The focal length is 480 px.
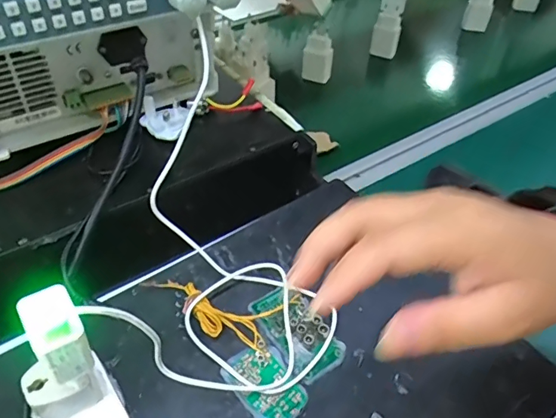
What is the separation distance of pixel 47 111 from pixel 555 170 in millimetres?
700

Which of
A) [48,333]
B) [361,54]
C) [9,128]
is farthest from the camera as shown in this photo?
[361,54]

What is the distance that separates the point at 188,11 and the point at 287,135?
151mm

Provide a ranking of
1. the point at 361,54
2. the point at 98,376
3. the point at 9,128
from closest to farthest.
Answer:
1. the point at 98,376
2. the point at 9,128
3. the point at 361,54

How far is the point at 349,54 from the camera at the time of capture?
120.7 cm

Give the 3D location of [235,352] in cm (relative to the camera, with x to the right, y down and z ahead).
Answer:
(-3.5, 11.6, 38.7)

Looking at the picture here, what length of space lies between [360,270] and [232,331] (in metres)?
0.225

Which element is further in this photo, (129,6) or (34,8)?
(129,6)

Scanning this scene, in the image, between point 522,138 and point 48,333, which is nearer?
point 48,333

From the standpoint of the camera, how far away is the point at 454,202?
20.0 cm

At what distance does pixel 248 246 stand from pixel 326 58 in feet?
1.196

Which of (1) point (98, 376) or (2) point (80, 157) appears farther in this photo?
(2) point (80, 157)

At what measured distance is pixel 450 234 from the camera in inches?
7.36

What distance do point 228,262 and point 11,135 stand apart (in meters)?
0.216

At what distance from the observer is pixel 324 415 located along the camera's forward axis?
0.359m

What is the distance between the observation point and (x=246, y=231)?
1.555 feet

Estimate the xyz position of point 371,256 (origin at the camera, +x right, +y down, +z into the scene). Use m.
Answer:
(0.038, 0.019, 0.193)

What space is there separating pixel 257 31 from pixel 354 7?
434 millimetres

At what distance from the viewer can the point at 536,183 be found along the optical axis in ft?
2.430

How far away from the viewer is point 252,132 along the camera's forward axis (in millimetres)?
452

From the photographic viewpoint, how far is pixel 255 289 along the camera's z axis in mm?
440

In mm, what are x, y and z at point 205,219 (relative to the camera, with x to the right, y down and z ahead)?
(-70, 10, 458)

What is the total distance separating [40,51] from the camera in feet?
1.229
